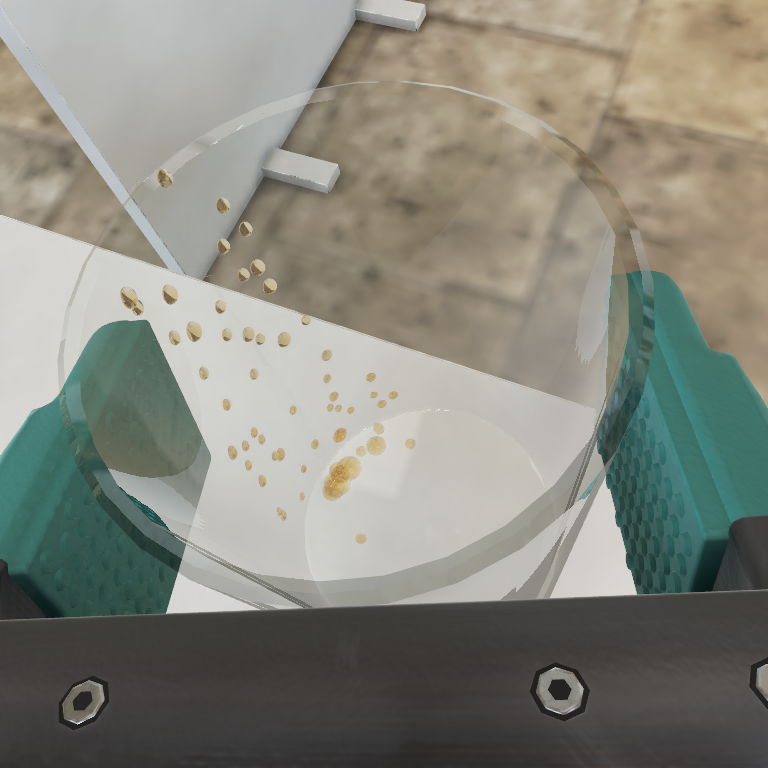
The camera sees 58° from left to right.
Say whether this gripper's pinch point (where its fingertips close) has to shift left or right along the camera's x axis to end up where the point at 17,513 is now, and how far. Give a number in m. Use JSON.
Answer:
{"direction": "left", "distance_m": 0.049}

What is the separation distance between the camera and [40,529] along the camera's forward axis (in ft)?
0.295

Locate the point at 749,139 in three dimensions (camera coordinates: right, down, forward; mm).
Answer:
(742, -496, 1401)

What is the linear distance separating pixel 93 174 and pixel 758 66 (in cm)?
148.1

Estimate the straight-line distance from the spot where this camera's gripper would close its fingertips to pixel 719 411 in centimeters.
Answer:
6.1

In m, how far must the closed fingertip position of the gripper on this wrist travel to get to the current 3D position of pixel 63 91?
1.012

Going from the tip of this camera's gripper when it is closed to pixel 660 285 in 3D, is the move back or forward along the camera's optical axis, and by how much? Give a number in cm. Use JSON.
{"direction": "back", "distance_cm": 2.3}

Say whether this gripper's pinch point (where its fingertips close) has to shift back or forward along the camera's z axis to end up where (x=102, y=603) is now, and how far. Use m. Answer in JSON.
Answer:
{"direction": "back", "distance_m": 0.030}

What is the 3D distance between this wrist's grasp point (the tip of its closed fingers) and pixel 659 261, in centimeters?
131.4

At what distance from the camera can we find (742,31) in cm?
151.9

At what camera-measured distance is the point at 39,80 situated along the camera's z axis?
0.935 metres

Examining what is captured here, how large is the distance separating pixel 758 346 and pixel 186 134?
1.080 meters

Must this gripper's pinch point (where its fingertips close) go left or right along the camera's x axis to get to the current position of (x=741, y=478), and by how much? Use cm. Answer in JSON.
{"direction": "right", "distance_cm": 4.1}

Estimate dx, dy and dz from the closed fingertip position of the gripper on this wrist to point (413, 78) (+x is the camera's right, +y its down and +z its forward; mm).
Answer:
(67, -698, 1448)

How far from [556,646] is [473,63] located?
5.586 ft

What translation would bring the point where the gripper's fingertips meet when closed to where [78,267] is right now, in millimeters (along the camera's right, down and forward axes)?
(-214, -80, 353)

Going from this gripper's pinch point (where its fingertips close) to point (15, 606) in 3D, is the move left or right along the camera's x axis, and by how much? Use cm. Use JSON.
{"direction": "left", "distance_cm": 4.7}

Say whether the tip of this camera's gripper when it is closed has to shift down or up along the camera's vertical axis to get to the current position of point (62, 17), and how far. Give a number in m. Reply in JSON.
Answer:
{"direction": "up", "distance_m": 0.482}

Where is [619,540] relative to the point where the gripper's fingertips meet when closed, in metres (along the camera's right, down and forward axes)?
(0.125, 0.085, 0.236)

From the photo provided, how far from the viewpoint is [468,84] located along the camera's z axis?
1552 mm
